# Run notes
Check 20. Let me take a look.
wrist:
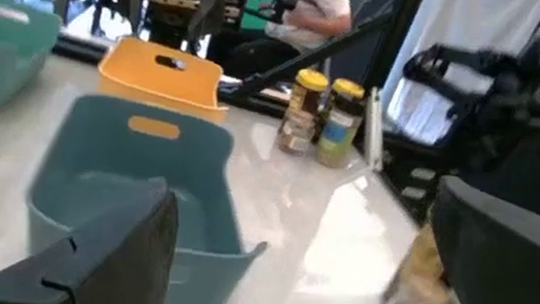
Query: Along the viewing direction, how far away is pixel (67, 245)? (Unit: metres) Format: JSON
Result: {"estimate_m": 0.071}
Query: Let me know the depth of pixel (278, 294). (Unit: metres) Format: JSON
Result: {"estimate_m": 0.415}
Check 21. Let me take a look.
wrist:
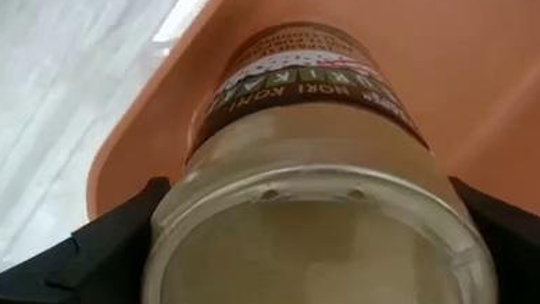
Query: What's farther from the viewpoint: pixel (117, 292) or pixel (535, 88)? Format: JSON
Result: {"estimate": "pixel (535, 88)"}
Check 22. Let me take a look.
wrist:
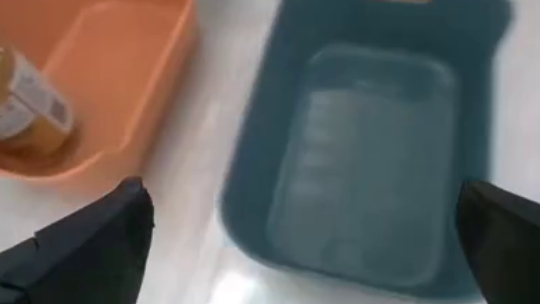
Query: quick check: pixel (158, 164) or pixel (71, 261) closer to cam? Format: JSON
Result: {"estimate": "pixel (71, 261)"}
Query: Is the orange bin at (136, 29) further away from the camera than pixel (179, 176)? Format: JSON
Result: {"estimate": true}
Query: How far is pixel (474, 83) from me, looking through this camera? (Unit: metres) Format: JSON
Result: {"estimate_m": 0.306}
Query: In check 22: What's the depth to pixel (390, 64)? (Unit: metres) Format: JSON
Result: {"estimate_m": 0.343}
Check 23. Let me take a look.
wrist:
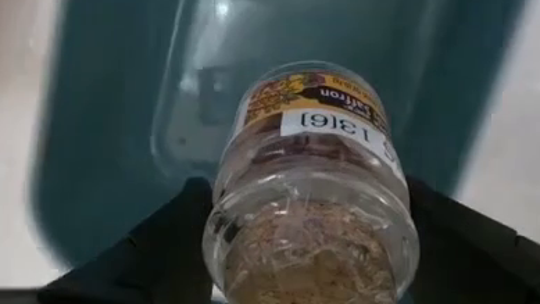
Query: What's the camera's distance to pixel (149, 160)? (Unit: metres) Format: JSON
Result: {"estimate_m": 0.201}
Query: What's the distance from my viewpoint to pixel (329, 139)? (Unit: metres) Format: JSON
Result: {"estimate_m": 0.082}
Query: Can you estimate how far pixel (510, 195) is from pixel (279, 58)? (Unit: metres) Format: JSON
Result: {"estimate_m": 0.131}
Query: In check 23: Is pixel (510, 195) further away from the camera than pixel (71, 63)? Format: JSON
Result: {"estimate": true}
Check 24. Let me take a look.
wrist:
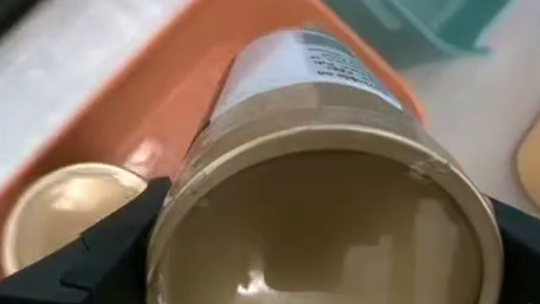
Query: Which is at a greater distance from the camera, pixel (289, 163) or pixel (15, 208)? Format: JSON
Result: {"estimate": "pixel (15, 208)"}
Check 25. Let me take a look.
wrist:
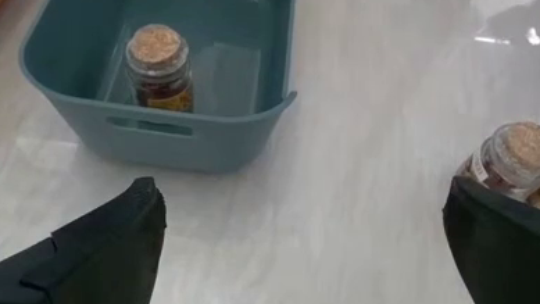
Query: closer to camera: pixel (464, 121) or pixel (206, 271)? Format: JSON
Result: {"estimate": "pixel (206, 271)"}
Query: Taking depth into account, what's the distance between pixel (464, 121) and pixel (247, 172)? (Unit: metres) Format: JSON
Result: {"estimate_m": 0.172}
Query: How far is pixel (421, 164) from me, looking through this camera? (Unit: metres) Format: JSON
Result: {"estimate_m": 0.315}
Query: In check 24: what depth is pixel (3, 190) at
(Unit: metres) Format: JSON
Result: {"estimate_m": 0.191}
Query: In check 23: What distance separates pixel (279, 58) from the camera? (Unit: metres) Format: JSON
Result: {"estimate_m": 0.202}
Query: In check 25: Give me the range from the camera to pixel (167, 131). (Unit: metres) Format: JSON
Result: {"estimate_m": 0.259}
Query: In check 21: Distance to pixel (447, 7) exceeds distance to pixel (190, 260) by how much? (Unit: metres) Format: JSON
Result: {"estimate_m": 0.113}
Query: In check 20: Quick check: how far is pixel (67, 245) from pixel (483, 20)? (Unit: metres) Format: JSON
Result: {"estimate_m": 2.619}
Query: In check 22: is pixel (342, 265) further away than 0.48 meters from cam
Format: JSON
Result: {"estimate": false}
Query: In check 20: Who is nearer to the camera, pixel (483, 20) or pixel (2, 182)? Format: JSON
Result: {"estimate": "pixel (2, 182)"}
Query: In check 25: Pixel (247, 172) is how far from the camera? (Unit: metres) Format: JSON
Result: {"estimate_m": 0.293}
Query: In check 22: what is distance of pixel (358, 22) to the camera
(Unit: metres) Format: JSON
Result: {"estimate_m": 0.330}
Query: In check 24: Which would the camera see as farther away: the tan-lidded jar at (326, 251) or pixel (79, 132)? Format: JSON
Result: {"estimate": "pixel (79, 132)"}
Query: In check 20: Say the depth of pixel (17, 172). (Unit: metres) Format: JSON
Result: {"estimate_m": 0.426}
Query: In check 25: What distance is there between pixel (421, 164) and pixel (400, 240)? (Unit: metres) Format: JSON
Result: {"estimate_m": 0.061}
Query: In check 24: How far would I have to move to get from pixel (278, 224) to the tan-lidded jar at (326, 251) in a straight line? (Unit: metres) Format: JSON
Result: {"estimate_m": 0.010}
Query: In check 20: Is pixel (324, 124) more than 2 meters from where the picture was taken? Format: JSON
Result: {"estimate": false}
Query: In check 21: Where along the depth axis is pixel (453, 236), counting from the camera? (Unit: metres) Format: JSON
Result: {"estimate_m": 0.072}
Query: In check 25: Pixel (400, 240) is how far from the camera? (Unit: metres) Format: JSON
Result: {"estimate_m": 0.284}
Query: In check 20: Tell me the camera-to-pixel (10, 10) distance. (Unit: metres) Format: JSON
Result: {"estimate_m": 0.592}
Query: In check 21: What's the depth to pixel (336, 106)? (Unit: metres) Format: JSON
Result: {"estimate_m": 0.089}
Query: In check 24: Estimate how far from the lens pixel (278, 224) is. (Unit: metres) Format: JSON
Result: {"estimate_m": 0.077}
